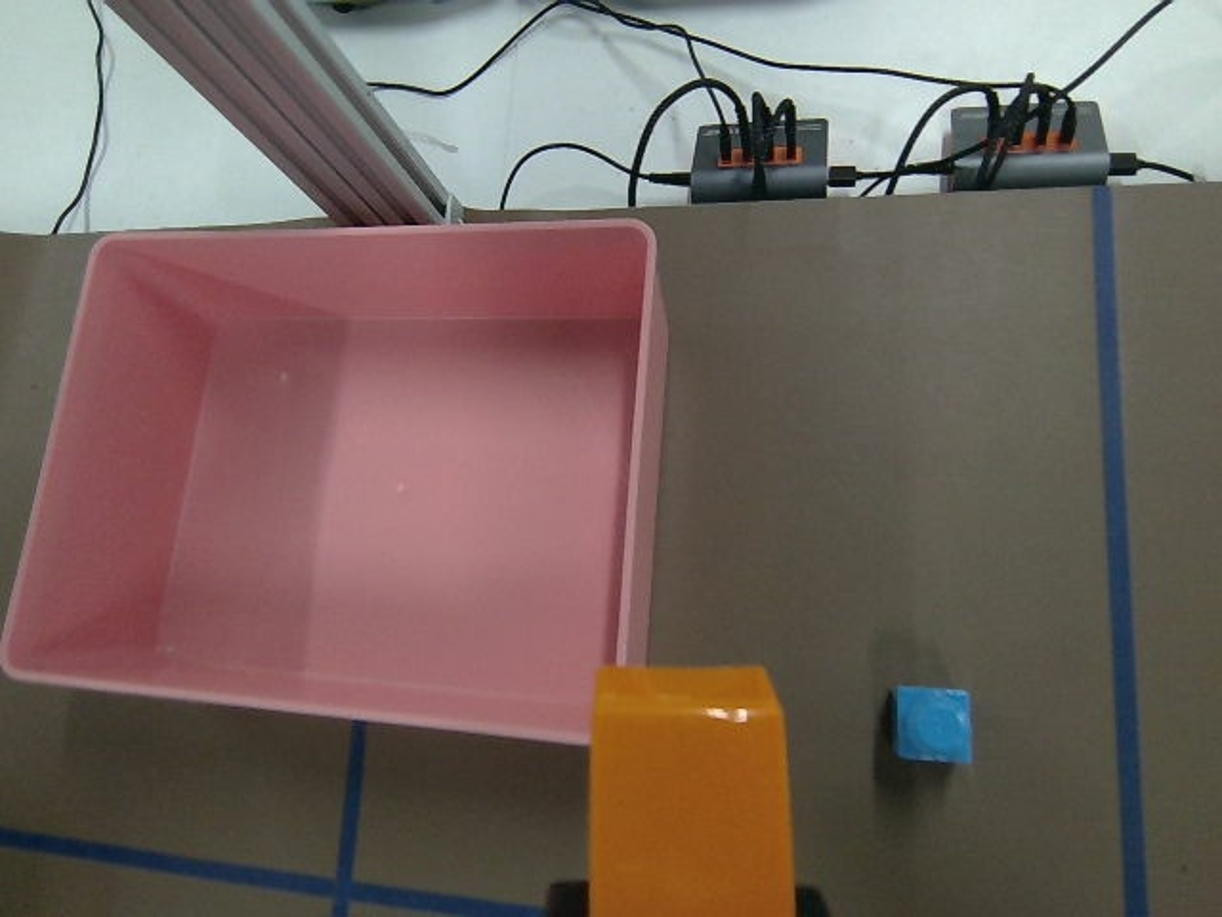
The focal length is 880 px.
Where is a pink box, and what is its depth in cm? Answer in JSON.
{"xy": [350, 482], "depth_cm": 53.3}
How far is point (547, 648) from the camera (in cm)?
48.3
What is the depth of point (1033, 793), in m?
0.420
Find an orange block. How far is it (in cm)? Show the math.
Position in the image: (690, 768)
Endpoints: (590, 791), (787, 791)
Size in pixels = 787 − 590 = 197 px
True size ≈ 3.1 cm
Distance from the camera = focal length × true size / size in pixels = 880 × 3.1 / 197 = 13.8 cm
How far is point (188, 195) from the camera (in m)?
0.758
